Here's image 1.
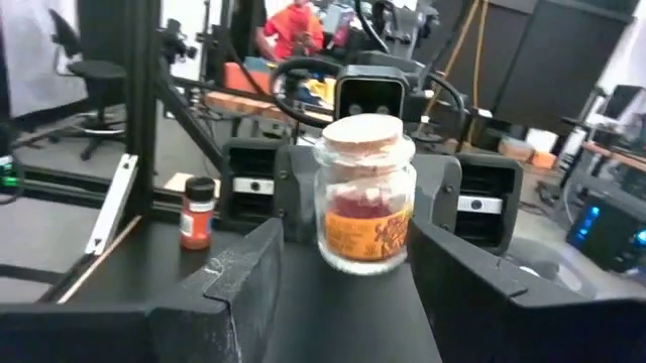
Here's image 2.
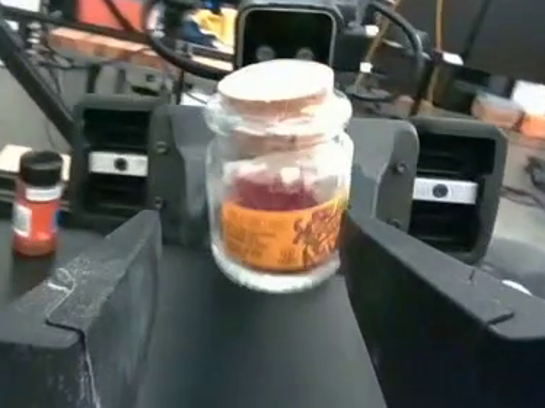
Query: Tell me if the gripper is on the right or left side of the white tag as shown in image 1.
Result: right
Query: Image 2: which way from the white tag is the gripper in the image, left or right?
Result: right
